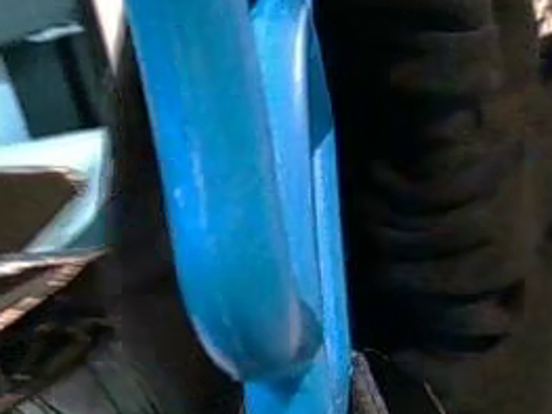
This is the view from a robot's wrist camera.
Prompt: Work out how far the surface at [248, 194] is from the camera's viewpoint. Reply in plain English.
Response: 0.058 meters, roughly.

Prompt: Estimate the distance between the camera and the surface at [175, 167]. Reply in plain English.
Response: Its depth is about 0.058 meters.

Prompt: In this picture, how far from the camera is the surface at [255, 362]? Reply in plain English.
Response: Estimated at 0.059 meters.

